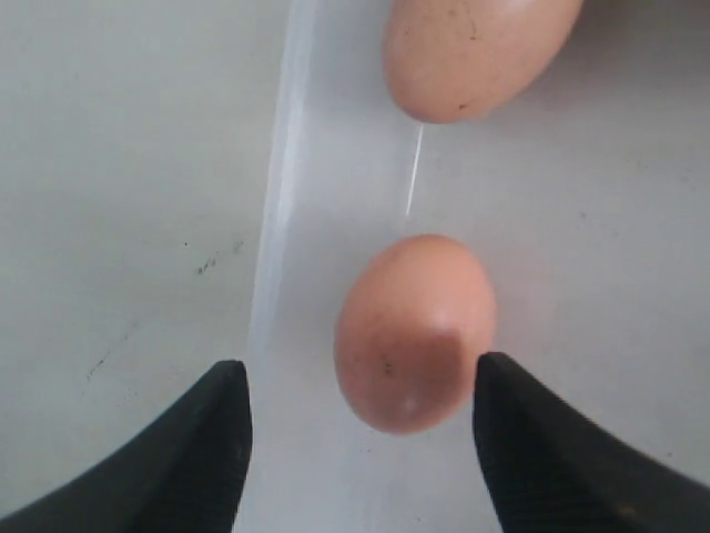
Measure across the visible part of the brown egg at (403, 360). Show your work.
Real span ≈ 5.4 cm
Endpoints: (377, 429), (450, 239)
Span in the image = sqrt((450 - 377)^2 + (429 - 239)^2) = 204 px
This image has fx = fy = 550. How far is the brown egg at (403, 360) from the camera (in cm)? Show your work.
Depth = focal length * real span / span in the image = 550 * 5.4 / 204 = 14.6 cm
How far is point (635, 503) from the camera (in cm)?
6.5
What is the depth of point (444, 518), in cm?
17.7
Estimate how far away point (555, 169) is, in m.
0.153
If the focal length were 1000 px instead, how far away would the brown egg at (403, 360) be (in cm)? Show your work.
Depth = focal length * real span / span in the image = 1000 * 5.4 / 204 = 26.5 cm
